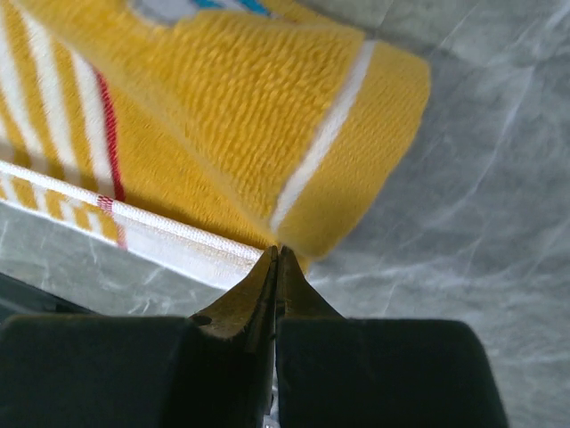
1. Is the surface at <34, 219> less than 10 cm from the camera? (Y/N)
N
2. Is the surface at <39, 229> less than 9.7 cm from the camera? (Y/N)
N
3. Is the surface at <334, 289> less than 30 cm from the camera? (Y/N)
Y
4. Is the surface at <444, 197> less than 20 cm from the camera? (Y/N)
Y
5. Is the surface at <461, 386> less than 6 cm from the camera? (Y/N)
Y
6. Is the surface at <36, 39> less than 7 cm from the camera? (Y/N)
N
